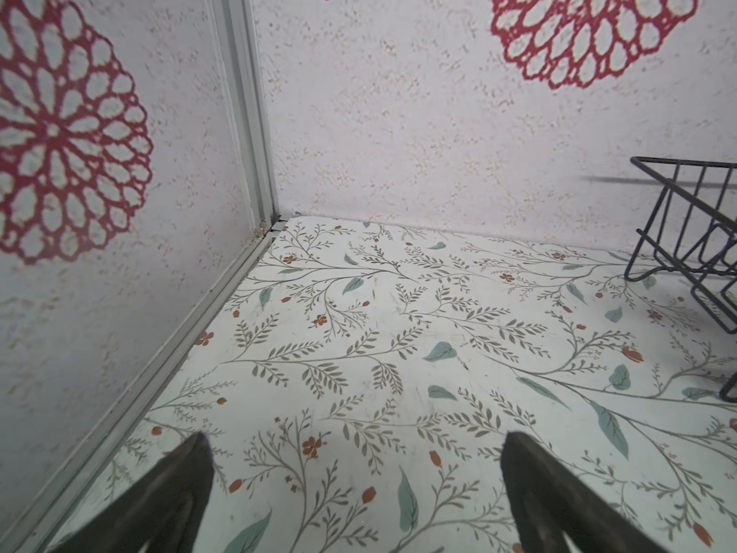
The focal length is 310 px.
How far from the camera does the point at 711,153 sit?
1.231ft

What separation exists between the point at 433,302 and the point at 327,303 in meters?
0.112

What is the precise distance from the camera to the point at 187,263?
14.12 inches

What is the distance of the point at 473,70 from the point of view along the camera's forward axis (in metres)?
0.365

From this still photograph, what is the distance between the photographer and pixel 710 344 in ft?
0.978

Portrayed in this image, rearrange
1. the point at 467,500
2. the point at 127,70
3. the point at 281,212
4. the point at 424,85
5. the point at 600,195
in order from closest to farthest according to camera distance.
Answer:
the point at 467,500, the point at 127,70, the point at 424,85, the point at 600,195, the point at 281,212

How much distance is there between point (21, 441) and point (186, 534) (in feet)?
0.800

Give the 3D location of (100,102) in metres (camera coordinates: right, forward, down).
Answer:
(-0.213, 0.240, -0.130)

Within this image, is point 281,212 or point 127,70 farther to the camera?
point 281,212

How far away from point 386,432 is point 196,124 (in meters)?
0.361

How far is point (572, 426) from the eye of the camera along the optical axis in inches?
9.19

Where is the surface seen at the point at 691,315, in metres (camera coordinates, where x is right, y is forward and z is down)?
(0.332, 0.326, 0.037)

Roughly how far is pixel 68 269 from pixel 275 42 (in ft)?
1.069

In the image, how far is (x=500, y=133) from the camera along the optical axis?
1.299 feet

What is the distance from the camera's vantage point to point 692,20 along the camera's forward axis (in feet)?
1.037

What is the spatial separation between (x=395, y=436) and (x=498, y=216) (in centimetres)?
34.5

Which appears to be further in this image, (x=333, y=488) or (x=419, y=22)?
(x=419, y=22)

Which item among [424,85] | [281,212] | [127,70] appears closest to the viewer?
[127,70]

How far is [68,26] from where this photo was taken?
0.694 ft

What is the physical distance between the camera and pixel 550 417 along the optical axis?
0.780ft

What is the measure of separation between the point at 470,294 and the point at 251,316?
9.09 inches

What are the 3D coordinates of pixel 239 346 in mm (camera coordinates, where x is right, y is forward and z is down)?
(-117, 279, 59)
